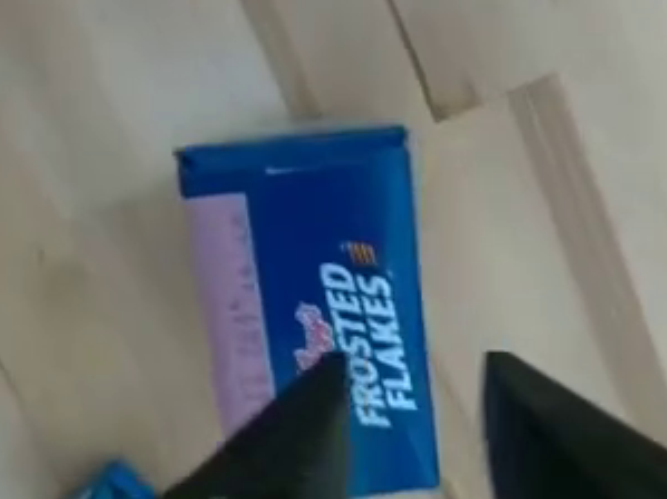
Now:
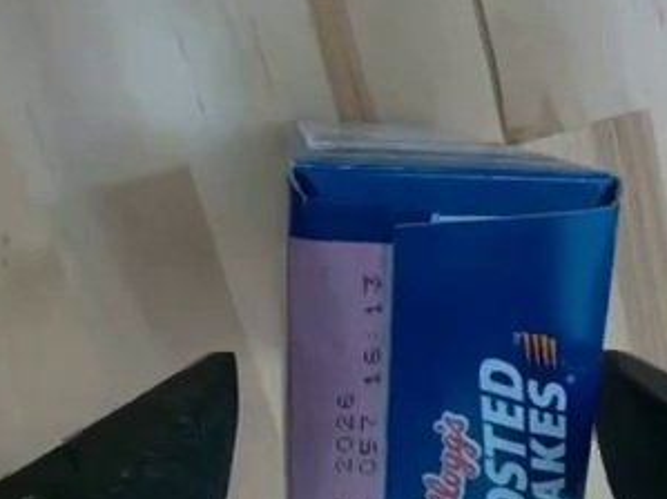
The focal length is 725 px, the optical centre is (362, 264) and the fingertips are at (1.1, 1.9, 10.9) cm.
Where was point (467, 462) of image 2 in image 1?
[324, 339]
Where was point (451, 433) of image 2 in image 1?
[309, 319]
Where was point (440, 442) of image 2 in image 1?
[302, 326]
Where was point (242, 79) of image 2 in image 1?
[207, 96]
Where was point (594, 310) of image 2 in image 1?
[404, 221]
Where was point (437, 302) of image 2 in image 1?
[285, 229]
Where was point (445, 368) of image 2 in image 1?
[296, 273]
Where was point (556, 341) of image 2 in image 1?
[372, 247]
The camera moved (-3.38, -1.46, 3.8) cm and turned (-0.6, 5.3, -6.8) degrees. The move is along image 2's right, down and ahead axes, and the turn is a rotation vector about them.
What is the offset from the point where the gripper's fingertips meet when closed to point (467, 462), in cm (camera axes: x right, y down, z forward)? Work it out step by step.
In image 1: (324, 339)
Lens distortion: small
With the camera's turn undone = (324, 339) rotated by (0.6, -5.3, 6.8) degrees = (248, 323)
Shift in x = 248 - 467 = -219 px
Pixels from centre = 248 - 362 = -114 px
Depth = (focal length × move right - pixels from centre × move ahead) / shift = (725 × (-3.38) - (-114) × 3.8) / (-219) = (-2450.5 - (-433.2)) / (-219) = -2017.3 / (-219) = 9.2 cm
Right of the camera = (x - centre x) × depth / focal length = (467 - 362) × 9.2 / 725 = 1.3 cm
Down from the camera = (y - centre y) × depth / focal length = (462 - 264) × 9.2 / 725 = 2.5 cm
From the fingertips = (right, down, depth) - fingertips = (1.3, 2.5, 9.2) - (1.1, 1.9, 10.9) = (0.2, 0.6, -1.7) cm
Would the fingertips close on that exact spot? yes
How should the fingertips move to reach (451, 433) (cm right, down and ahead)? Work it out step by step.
In image 1: (309, 319)
Lens distortion: small
With the camera's turn undone = (309, 319) rotated by (0.6, -5.3, 6.8) degrees = (235, 301)
Shift in x = 235 - 451 = -216 px
Pixels from centre = 235 - 362 = -127 px
Depth = (focal length × move right - pixels from centre × move ahead) / shift = (725 × (-3.38) - (-127) × 3.8) / (-216) = (-2450.5 - (-482.6)) / (-216) = -1967.9 / (-216) = 9.1 cm
Right of the camera = (x - centre x) × depth / focal length = (451 - 362) × 9.1 / 725 = 1.1 cm
Down from the camera = (y - centre y) × depth / focal length = (433 - 264) × 9.1 / 725 = 2.1 cm
From the fingertips = (right, down, depth) - fingertips = (1.1, 2.1, 9.1) - (1.1, 1.9, 10.9) = (0.0, 0.2, -1.8) cm
Would the fingertips close on that exact spot? yes
